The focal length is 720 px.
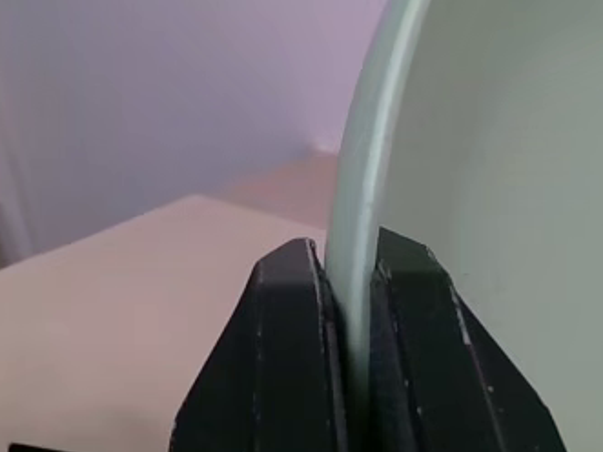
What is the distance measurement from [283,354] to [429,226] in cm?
5.6

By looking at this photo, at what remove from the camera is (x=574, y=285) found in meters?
0.14

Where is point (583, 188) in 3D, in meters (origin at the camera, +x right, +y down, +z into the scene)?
(0.056, -0.007, 0.145)

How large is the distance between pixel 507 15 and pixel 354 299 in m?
0.07

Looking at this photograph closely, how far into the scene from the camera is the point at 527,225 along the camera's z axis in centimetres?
13.4

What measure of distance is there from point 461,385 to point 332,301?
0.02 m

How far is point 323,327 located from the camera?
70 mm

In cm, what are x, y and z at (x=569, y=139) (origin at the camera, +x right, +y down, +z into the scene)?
(5.2, -1.7, 14.2)

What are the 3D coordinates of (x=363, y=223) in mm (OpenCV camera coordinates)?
(7, 0, 77)

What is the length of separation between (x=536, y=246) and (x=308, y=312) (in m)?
0.08

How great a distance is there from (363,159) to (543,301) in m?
0.07

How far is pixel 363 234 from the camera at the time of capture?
0.08 m

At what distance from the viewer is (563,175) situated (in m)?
0.14

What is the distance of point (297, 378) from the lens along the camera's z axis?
0.214 ft

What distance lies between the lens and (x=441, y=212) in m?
0.12

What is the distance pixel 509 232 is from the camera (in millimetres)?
132

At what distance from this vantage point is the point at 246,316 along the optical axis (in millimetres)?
73
